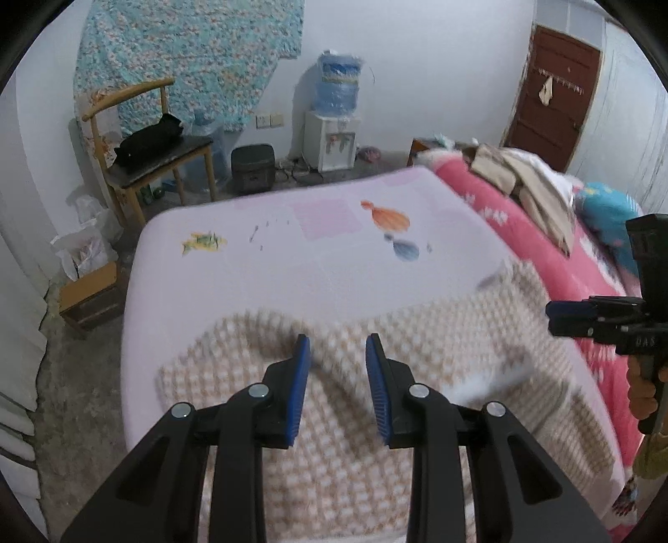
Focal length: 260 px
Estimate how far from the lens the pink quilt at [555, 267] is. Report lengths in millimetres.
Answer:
324 millimetres
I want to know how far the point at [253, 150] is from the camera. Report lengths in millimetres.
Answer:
1173 millimetres
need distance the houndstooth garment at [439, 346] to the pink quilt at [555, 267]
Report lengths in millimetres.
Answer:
331 millimetres
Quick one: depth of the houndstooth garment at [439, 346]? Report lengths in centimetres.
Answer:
19.9 centimetres
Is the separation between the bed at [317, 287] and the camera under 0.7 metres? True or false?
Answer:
True
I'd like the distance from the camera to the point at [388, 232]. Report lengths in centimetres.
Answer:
36.7 centimetres
